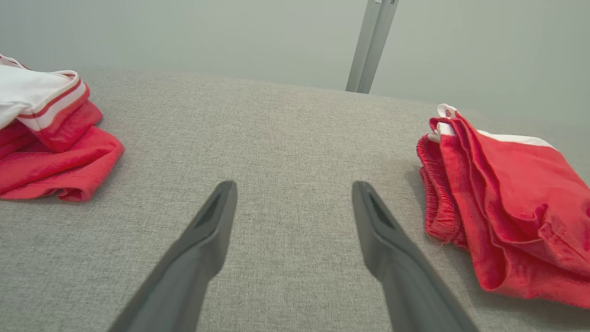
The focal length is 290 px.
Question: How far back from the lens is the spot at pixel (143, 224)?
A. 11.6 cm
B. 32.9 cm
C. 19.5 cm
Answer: C. 19.5 cm

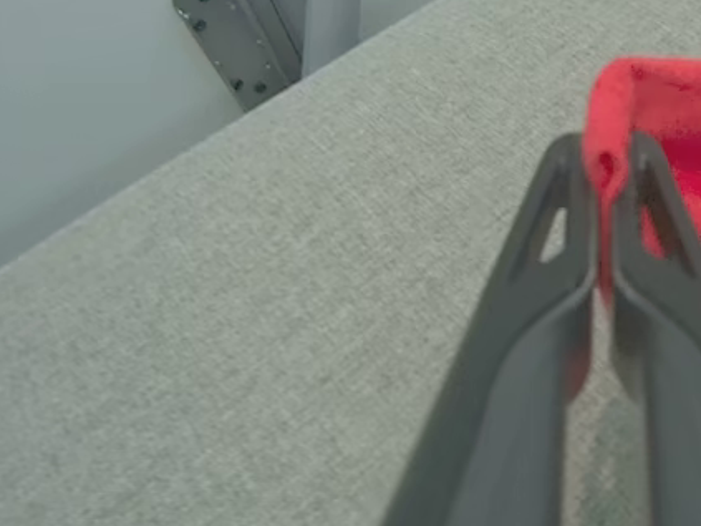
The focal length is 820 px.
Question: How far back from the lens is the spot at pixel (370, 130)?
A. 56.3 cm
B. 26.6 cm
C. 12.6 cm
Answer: B. 26.6 cm

